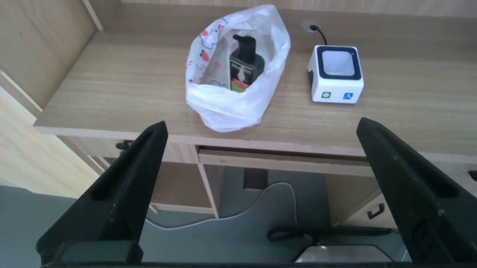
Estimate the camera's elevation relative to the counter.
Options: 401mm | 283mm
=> 401mm
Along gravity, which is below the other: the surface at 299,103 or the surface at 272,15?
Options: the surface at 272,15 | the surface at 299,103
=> the surface at 299,103
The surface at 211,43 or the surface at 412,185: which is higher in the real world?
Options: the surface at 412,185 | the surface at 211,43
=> the surface at 412,185
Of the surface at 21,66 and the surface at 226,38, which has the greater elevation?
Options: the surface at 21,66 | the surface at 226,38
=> the surface at 21,66
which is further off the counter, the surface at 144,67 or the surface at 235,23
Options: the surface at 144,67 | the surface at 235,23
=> the surface at 235,23
